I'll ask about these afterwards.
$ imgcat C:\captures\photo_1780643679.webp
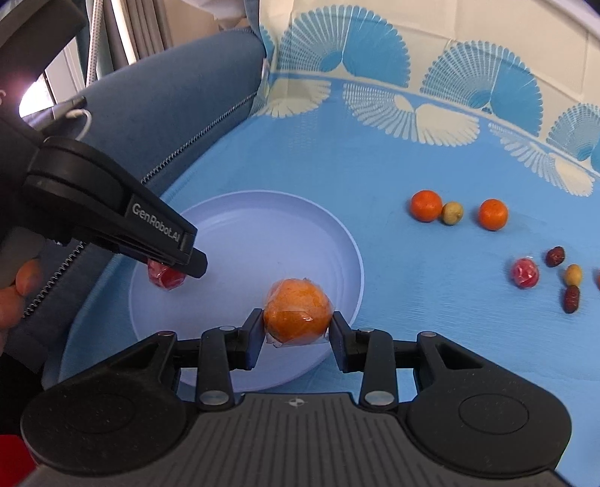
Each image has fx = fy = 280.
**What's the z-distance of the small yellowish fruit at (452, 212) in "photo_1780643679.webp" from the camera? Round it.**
11 inches

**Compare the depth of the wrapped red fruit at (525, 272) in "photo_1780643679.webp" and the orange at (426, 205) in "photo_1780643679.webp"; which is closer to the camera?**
the wrapped red fruit

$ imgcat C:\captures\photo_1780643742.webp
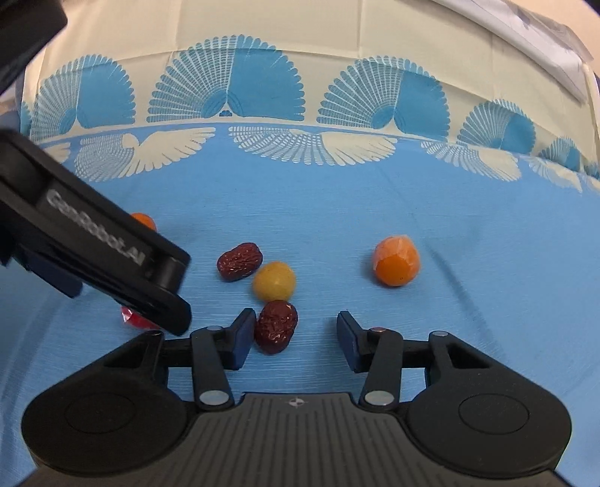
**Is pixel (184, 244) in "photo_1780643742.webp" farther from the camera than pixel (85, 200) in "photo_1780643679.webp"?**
yes

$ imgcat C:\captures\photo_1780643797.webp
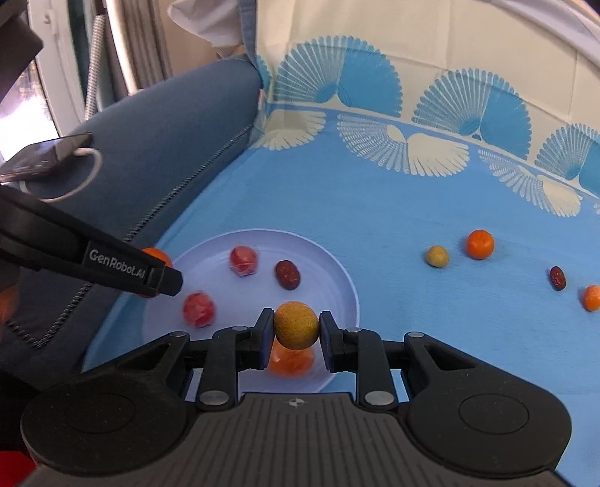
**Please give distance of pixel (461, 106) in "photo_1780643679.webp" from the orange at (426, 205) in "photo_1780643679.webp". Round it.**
13 inches

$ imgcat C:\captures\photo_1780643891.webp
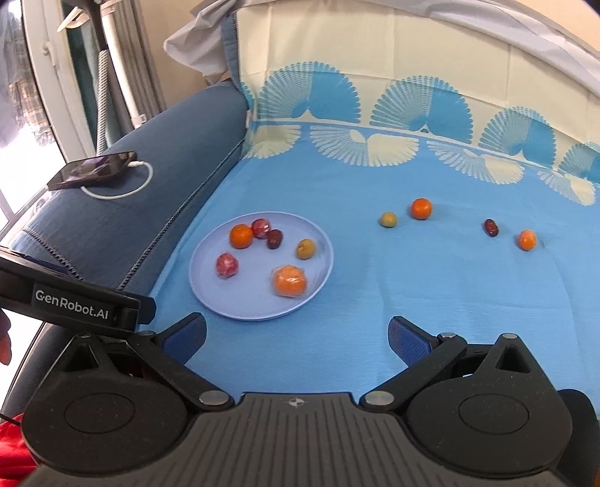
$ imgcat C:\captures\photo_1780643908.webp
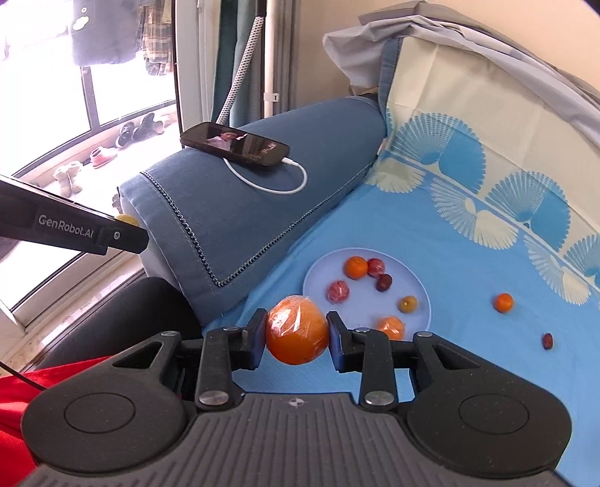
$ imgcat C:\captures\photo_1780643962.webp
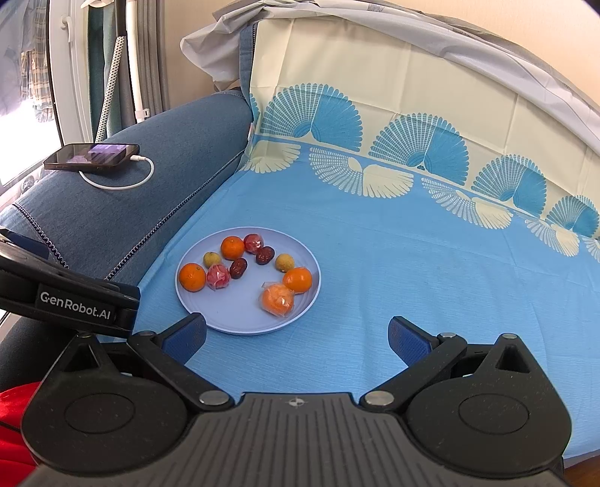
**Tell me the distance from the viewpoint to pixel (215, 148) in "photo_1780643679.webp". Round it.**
15 inches

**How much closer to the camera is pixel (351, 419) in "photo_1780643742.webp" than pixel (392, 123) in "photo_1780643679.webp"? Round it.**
15 inches

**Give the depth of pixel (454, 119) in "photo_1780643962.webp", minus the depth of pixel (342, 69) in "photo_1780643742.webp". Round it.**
7 inches

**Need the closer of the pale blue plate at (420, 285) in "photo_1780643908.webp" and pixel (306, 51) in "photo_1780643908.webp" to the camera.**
the pale blue plate at (420, 285) in "photo_1780643908.webp"

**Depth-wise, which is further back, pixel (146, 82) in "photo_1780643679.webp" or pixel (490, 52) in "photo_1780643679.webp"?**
pixel (490, 52) in "photo_1780643679.webp"

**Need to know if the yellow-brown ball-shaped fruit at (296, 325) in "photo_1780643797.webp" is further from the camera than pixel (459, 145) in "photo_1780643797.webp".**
no

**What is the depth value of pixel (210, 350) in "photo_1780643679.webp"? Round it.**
3 inches

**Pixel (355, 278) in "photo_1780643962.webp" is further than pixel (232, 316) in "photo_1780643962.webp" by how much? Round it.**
3 inches

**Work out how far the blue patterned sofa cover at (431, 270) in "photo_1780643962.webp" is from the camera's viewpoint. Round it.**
18 inches

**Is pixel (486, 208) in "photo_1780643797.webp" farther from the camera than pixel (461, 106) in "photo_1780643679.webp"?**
no

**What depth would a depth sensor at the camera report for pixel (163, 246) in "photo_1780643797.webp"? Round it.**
12 inches

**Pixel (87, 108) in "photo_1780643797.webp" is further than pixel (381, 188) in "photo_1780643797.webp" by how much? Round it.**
3 inches

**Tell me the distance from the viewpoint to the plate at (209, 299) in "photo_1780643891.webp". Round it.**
14 inches

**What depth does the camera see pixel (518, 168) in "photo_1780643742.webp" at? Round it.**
17 inches

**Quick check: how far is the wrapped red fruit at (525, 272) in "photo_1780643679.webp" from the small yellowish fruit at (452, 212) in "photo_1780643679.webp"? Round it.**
4 inches

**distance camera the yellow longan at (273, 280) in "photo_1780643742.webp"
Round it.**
7 inches

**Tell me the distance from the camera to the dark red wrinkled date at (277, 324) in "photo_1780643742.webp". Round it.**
6 inches

